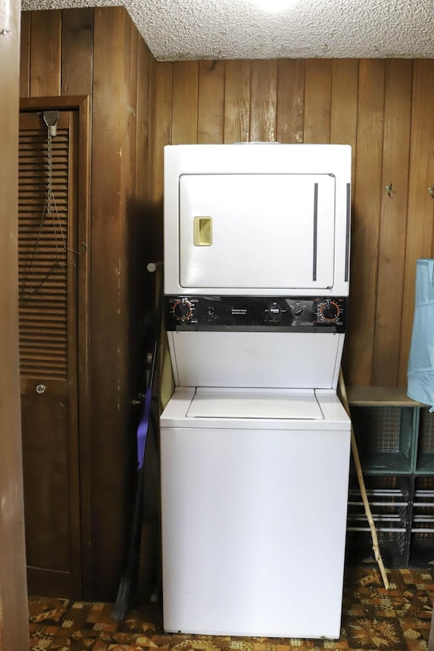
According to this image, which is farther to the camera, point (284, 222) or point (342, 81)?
point (342, 81)

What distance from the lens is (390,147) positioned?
8.87ft

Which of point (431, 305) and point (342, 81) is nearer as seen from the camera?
point (431, 305)

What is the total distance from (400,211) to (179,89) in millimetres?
1147

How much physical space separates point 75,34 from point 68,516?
184 cm

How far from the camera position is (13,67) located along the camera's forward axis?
1164 mm

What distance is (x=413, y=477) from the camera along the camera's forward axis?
2.66m

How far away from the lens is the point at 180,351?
7.67 ft

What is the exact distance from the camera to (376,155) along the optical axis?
2.71 meters

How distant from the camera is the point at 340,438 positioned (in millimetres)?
2067

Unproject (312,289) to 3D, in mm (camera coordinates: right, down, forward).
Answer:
(355, -133, 2239)

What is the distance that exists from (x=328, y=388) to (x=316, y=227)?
2.15 ft

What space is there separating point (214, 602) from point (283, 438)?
0.67 metres

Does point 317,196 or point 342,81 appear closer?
point 317,196

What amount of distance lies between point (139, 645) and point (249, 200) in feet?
5.44

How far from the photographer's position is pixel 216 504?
212cm

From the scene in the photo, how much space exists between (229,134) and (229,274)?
835mm

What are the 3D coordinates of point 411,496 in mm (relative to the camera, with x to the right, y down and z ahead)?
(860, 756, 2666)

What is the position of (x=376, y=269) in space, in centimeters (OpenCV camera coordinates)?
(73, -26, 277)

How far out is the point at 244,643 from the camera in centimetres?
218

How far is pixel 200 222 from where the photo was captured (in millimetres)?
2231
